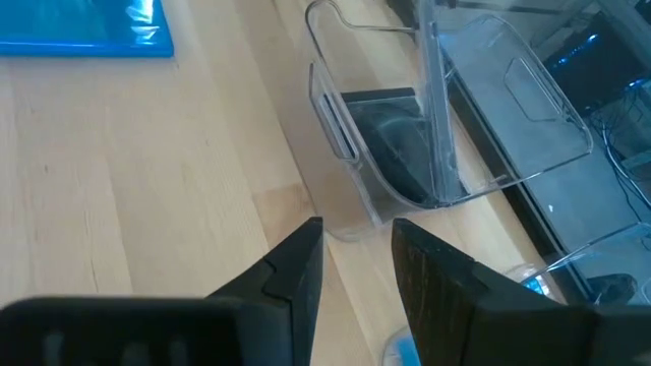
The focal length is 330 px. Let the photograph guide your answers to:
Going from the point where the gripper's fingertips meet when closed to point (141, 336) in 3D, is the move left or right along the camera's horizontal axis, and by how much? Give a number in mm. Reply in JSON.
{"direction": "left", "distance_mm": 30}

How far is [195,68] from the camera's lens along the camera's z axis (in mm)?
298

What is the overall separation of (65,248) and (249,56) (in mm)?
229

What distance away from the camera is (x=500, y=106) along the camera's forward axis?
44.4cm

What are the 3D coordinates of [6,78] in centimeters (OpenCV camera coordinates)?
(-22.6, -7.4, 23.1)

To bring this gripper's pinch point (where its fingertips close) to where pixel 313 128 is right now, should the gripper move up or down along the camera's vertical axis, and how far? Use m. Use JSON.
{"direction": "up", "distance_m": 0.072}

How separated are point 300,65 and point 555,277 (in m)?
0.360

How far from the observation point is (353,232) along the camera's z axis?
285 millimetres

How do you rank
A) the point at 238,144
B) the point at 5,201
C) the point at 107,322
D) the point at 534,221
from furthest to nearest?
the point at 534,221 → the point at 238,144 → the point at 5,201 → the point at 107,322

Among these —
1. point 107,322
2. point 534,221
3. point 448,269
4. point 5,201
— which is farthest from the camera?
point 534,221

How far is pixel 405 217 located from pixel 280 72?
193 mm

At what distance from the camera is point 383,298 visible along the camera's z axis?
10.52 inches

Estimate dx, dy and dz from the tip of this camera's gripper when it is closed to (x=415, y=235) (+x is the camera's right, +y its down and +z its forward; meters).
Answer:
(0.014, -0.004, -0.020)

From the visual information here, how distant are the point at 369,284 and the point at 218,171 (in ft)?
0.500

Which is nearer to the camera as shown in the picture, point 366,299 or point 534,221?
point 366,299

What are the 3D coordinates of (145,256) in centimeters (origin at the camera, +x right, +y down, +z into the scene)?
(-11.8, 4.8, 21.4)

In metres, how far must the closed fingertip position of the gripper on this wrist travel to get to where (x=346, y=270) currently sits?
0.165

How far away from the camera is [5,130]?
0.709 ft

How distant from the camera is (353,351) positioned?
0.238 metres

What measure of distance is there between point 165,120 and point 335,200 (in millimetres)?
155

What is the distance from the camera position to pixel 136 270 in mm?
208

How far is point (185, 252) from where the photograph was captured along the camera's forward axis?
22.4cm

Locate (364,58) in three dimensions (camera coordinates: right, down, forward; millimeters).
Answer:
(48, -154, 404)

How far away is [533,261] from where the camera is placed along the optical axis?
361 mm

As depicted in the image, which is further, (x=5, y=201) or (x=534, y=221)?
(x=534, y=221)

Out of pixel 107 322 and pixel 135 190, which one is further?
pixel 135 190

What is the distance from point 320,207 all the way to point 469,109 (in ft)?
0.883
